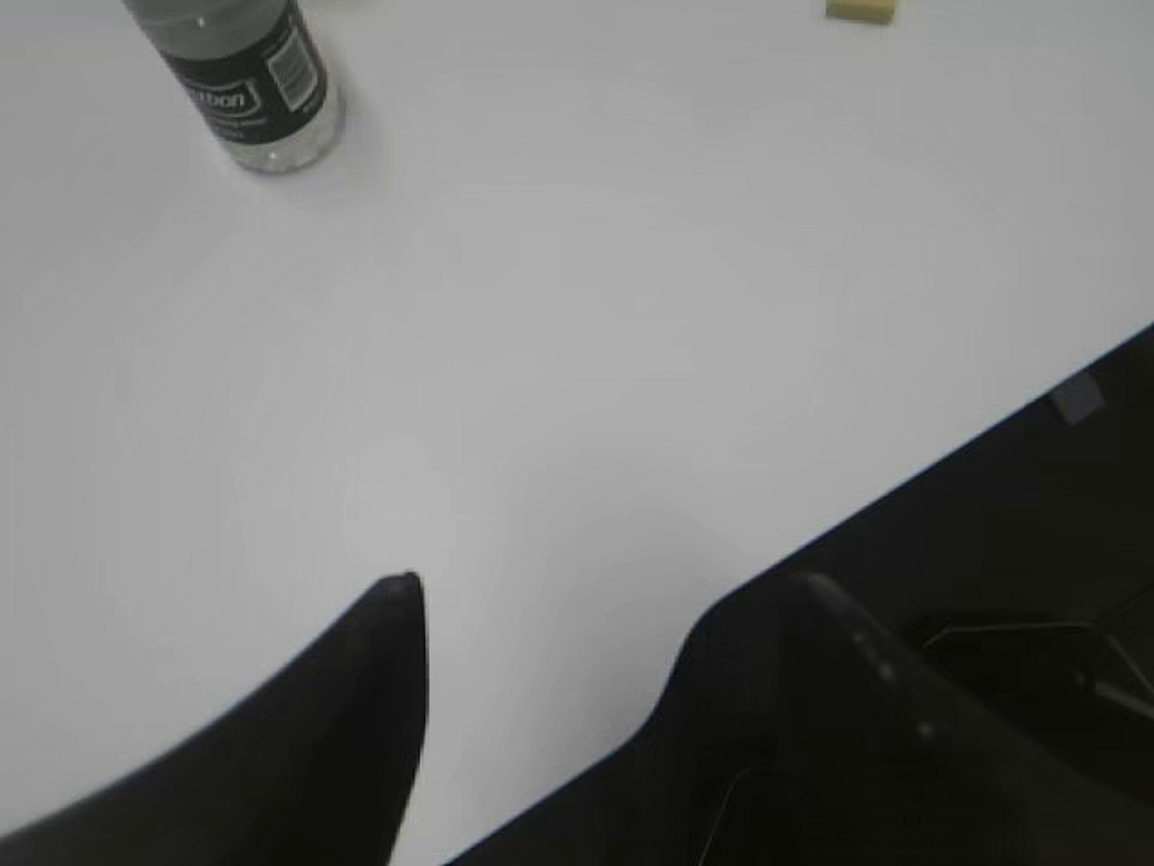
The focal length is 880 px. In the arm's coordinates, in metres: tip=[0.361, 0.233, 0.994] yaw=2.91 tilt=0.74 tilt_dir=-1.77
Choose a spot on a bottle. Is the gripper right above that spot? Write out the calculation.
Bottle: pixel (246, 62)
Where the gripper would land: (598, 717)
Gap right in the image ≈ -0.138 m
Gap up in the image ≈ 0.239 m
Image right, in the arm's axes = (cos(yaw), sin(yaw)) = (cos(2.91), sin(2.91)) = (-0.973, 0.230)
Image up, in the arm's axes = (-sin(yaw), cos(yaw)) = (-0.230, -0.973)
Move = gap right × image right + gap up × image up = -0.138 × (-0.973, 0.230) + 0.239 × (-0.230, -0.973) = (0.079, -0.264) m
Target = tip + move = (0.361, 0.233) + (0.079, -0.264) = (0.440, -0.031) m
Distance to move = √(0.079² + (-0.264)²) = 0.276 m
Lined up (within 0.02 m)? 0.276 ≥ 0.02, so no
